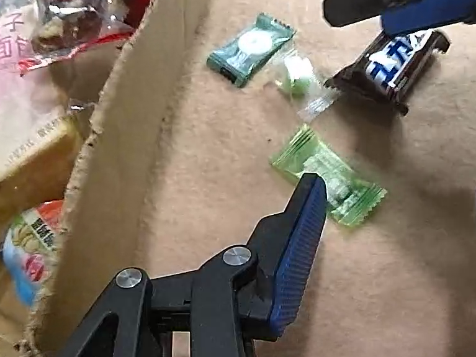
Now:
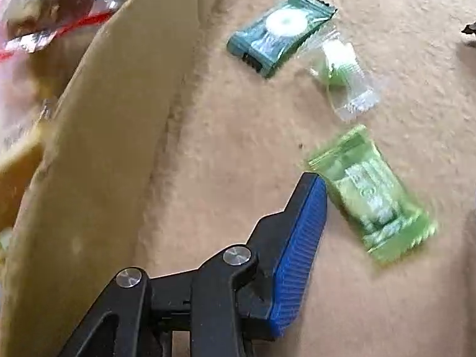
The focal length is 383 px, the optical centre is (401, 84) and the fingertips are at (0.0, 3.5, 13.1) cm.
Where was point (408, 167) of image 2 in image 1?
[359, 156]
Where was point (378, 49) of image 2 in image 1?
[330, 64]
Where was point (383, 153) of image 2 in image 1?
[338, 145]
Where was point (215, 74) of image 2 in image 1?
[197, 85]
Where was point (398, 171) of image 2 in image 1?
[350, 159]
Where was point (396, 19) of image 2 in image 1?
[345, 38]
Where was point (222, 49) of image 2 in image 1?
[202, 65]
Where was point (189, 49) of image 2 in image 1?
[178, 65]
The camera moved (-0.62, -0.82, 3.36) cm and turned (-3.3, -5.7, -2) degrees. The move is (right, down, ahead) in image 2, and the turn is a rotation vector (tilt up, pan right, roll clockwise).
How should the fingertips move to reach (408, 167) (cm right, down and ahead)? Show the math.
Match in image 1: (359, 156)
Lens distortion: small
With the camera's turn undone = (359, 156) rotated by (3.3, 5.7, 2) degrees = (395, 132)
Disparity in y = 132 - 167 = -35 px
Pixels from centre = 132 - 84 = 48 px
Depth = (focal length · move down - pixels from centre · move ahead) / disparity = (383 · (-0.82) - 48 · 3.36) / (-35) = (-314.06 - 161.28) / (-35) = -475.34 / (-35) = 13.6 cm
Right of the camera = (x - centre x) · depth / focal length = (408 - 401) · 13.6 / 383 = 0.2 cm
Down from the camera = (y - centre y) · depth / focal length = (167 - 84) · 13.6 / 383 = 2.9 cm
Offset = (right, down, depth) - fingertips = (0.2, 2.9, 13.6) - (0.0, 3.5, 13.1) = (0.2, -0.6, 0.5) cm
Between the fingers? maybe
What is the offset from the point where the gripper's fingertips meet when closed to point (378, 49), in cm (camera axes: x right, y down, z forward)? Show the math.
Match in image 1: (330, 64)
Lens distortion: small
With the camera's turn undone = (330, 64) rotated by (3.3, 5.7, 2) degrees = (370, 40)
Disparity in y = 40 - 49 = -9 px, too small to triangulate
Depth by eye ≈ 16.8 cm
Right of the camera = (x - centre x) · depth / focal length = (378 - 401) · 16.8 / 383 = -1.0 cm
Down from the camera = (y - centre y) · depth / focal length = (49 - 84) · 16.8 / 383 = -1.5 cm
Offset = (right, down, depth) - fingertips = (-1.0, -1.5, 16.8) - (0.0, 3.5, 13.1) = (-1.0, -5.0, 3.7) cm
Between the fingers? no
